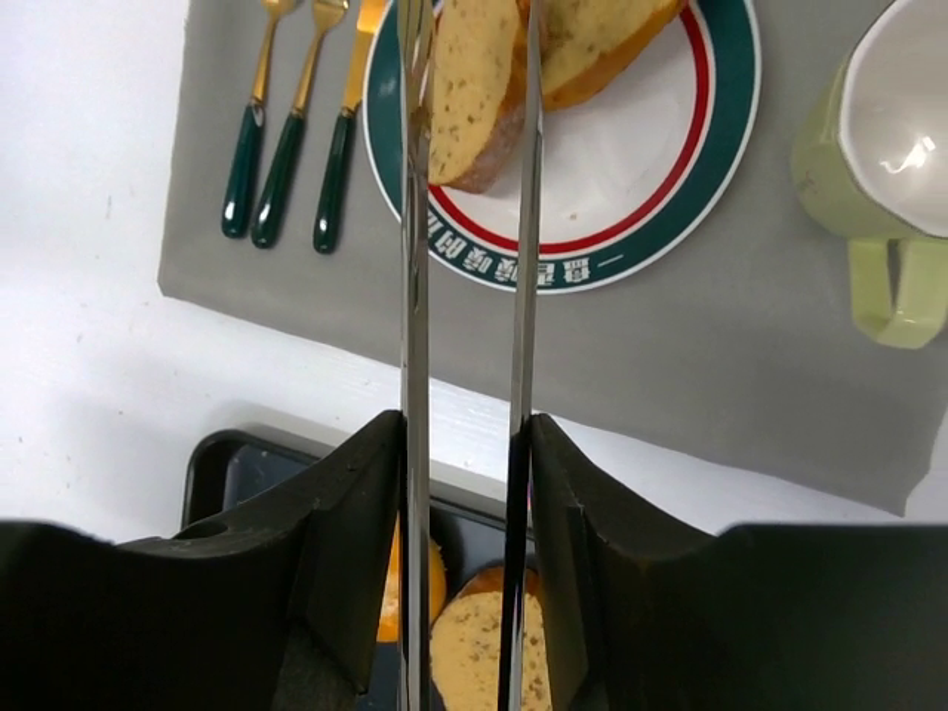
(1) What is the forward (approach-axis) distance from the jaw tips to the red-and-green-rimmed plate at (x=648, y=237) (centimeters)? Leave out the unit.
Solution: 14.9
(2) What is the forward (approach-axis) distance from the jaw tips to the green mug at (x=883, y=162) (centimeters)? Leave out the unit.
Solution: 16.0
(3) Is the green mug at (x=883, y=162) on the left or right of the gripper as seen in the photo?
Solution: right
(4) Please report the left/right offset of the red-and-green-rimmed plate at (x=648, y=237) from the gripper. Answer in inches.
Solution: right 3.3
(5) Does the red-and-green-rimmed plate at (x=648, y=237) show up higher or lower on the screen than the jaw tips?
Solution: higher
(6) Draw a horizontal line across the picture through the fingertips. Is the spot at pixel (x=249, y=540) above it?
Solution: no
